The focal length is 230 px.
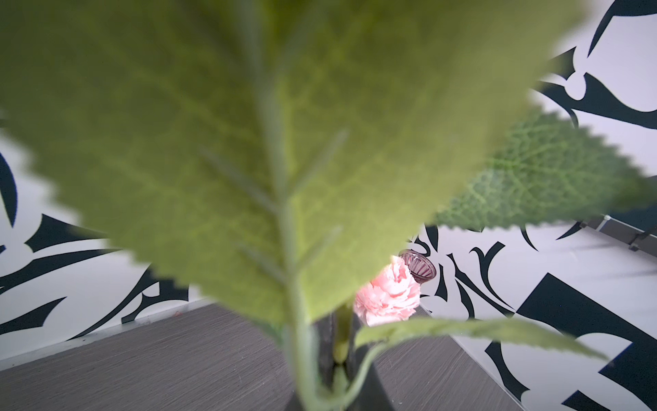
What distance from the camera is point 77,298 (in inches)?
16.55

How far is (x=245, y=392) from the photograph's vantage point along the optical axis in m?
0.434

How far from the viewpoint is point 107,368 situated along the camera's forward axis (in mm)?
406

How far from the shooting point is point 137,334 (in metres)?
0.462

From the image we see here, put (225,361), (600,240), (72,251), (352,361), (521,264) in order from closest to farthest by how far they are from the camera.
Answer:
(352,361), (72,251), (225,361), (600,240), (521,264)

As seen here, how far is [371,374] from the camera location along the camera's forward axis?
6.2 centimetres

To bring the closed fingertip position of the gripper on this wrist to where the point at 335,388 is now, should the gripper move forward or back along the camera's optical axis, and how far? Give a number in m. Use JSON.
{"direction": "back", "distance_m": 0.029}

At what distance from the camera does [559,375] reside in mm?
562

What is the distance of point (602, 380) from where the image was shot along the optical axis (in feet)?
1.669

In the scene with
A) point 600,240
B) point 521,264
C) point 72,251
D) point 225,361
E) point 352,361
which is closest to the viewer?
point 352,361

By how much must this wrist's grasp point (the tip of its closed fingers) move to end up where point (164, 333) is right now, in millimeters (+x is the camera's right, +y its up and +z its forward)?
(-360, -216, 385)

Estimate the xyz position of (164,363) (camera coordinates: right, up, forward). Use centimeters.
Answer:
(-32.8, -29.6, 43.5)

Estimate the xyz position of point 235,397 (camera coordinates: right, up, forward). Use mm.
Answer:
(-188, -346, 422)

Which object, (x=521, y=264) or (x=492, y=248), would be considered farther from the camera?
(x=492, y=248)

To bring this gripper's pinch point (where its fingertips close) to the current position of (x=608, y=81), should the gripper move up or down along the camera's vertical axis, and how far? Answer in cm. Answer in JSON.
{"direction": "up", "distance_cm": 28.0}

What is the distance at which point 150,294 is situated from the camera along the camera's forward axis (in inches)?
19.66

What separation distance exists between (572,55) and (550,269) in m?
0.474

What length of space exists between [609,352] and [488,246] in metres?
0.292

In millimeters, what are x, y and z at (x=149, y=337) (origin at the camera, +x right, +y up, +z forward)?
(-381, -267, 463)

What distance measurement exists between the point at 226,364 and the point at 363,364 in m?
0.534

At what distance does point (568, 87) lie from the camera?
0.531 meters

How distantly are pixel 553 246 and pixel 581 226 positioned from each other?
0.228 ft

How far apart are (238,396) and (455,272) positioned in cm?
65.7

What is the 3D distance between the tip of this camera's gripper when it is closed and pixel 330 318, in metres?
0.011

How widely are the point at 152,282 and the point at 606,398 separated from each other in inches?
40.22

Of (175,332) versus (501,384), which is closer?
(175,332)
